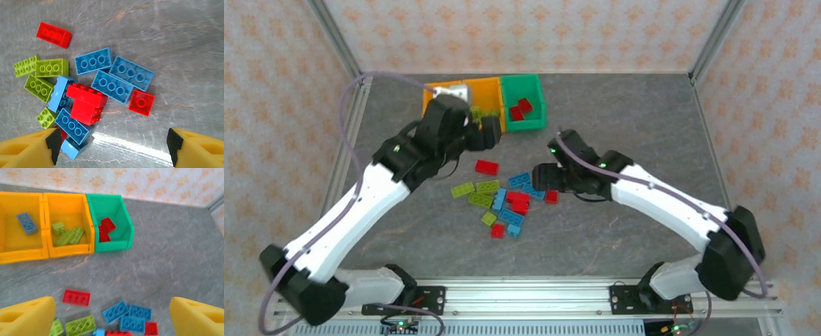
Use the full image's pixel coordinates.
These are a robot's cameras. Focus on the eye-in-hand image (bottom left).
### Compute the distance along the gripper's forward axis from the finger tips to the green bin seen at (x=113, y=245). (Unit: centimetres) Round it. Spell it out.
Thirty-one centimetres

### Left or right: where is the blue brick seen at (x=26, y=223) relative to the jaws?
Left

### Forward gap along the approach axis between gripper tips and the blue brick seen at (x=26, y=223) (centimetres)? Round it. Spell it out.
Thirty-two centimetres

